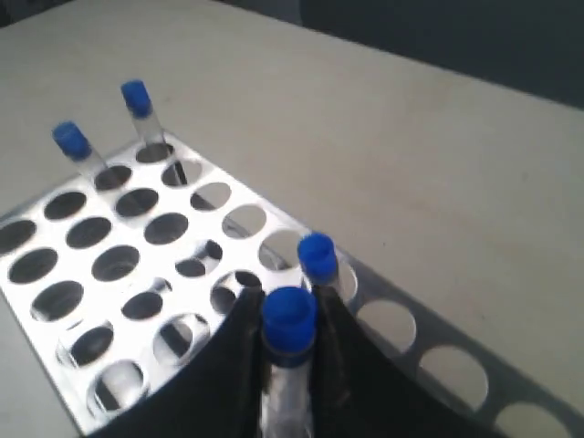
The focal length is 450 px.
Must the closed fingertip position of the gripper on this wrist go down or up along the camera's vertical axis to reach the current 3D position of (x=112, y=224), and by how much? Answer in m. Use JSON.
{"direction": "up", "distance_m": 0.020}

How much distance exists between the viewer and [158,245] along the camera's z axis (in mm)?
206

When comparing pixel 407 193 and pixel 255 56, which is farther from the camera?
pixel 255 56

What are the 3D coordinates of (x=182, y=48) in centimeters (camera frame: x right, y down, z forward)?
(-13.1, -18.3, 54.7)

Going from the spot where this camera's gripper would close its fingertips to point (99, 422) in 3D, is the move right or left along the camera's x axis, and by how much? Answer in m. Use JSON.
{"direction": "left", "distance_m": 0.062}

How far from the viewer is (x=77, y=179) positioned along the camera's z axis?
23.9 centimetres

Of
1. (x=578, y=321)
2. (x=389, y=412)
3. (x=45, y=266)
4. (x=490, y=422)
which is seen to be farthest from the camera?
(x=578, y=321)

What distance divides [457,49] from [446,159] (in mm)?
496

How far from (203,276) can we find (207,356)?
108mm

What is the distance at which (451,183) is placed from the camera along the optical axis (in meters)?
0.327

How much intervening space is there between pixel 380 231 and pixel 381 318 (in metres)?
0.066

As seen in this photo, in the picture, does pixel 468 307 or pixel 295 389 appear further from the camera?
pixel 468 307

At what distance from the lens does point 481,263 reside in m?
0.276

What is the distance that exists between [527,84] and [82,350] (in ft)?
2.386

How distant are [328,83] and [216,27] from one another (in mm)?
218

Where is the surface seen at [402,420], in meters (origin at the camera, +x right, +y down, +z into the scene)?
(0.016, 0.031, 0.064)

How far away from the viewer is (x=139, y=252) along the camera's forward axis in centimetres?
20.0

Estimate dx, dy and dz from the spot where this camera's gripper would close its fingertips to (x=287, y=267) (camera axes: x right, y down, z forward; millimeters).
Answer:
(-1, -4, 67)

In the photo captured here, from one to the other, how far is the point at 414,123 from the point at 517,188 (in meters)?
0.103

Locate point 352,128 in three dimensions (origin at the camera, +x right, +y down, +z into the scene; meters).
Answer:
(0.053, -0.062, 0.389)

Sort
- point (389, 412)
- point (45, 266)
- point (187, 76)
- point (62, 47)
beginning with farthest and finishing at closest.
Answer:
point (62, 47) → point (187, 76) → point (45, 266) → point (389, 412)

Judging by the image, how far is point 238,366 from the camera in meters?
0.079

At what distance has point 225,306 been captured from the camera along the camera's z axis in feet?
0.591

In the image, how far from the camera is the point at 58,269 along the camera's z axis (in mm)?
197

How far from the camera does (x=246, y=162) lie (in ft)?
1.221

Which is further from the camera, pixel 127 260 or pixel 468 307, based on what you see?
pixel 468 307

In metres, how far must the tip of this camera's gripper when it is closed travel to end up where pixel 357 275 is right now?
0.060
